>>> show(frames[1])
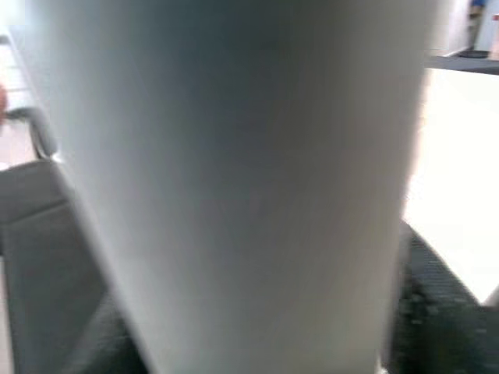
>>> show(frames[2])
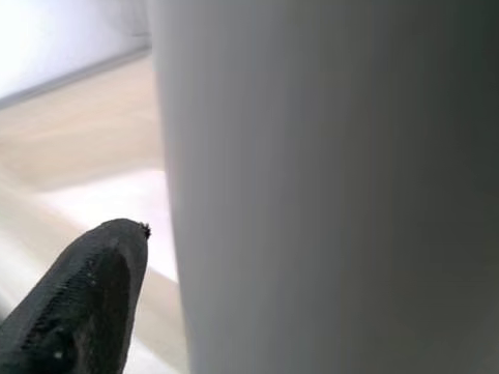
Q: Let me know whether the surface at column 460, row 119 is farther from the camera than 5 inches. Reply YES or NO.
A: NO.
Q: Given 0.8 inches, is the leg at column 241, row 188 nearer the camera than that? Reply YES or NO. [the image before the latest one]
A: NO.
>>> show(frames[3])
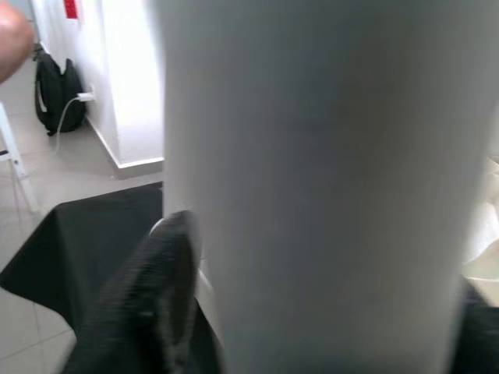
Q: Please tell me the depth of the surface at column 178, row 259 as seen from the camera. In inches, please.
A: It's about 2.8 inches away.
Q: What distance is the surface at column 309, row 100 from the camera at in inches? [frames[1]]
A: It's about 1.7 inches away.
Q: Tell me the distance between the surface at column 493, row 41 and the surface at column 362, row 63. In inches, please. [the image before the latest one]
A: They're about 0.8 inches apart.
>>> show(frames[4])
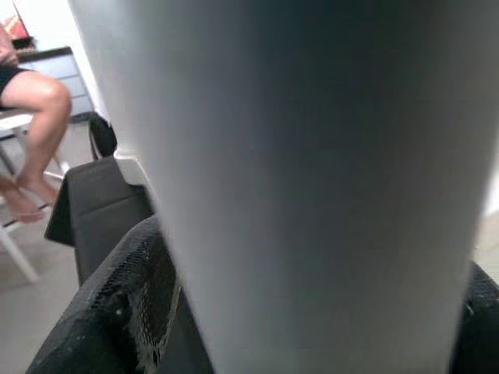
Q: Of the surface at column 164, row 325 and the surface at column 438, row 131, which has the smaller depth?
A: The surface at column 438, row 131 is nearer.
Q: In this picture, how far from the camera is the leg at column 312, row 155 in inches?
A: Roughly 1.9 inches from the viewpoint.
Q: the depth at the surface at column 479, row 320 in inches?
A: About 2.4 inches from the camera.
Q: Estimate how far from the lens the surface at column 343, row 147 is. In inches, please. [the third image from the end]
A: About 3.0 inches.
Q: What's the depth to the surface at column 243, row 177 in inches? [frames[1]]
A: The surface at column 243, row 177 sits about 1.8 inches away.
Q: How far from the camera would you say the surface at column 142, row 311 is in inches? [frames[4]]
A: The surface at column 142, row 311 sits about 2.5 inches away.
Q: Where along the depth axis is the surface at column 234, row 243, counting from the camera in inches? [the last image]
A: Estimated at 2.4 inches.
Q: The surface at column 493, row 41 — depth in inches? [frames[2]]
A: The depth is 2.7 inches.
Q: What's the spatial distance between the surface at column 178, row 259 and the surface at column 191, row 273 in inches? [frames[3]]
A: It comes to 0.3 inches.
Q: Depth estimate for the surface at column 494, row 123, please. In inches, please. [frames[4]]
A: 2.1 inches from the camera.
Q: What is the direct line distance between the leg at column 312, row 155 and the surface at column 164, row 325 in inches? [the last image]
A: They're about 2.0 inches apart.
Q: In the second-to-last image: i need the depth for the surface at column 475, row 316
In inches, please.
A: 2.3 inches or so.
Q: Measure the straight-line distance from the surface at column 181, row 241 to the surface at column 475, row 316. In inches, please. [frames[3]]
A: It comes to 2.4 inches.
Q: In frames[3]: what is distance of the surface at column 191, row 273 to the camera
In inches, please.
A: Roughly 3.1 inches from the viewpoint.
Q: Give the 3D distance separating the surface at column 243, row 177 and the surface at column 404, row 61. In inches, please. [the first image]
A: approx 1.1 inches
